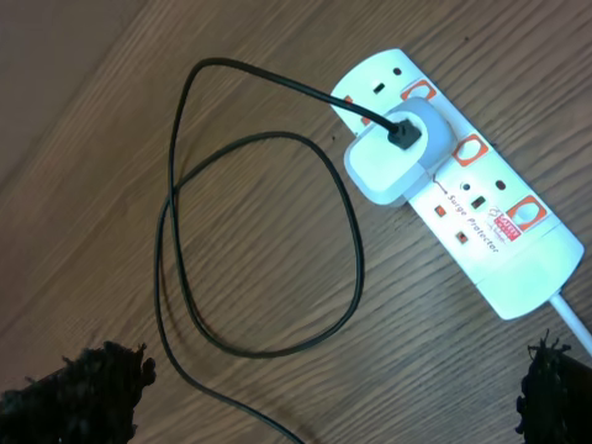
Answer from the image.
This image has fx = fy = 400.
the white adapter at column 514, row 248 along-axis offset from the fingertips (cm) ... 15
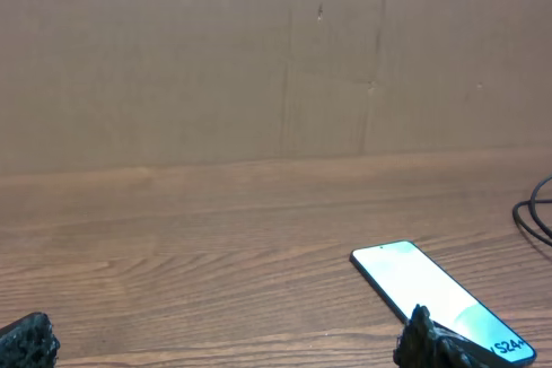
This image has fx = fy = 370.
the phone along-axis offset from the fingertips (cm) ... 21
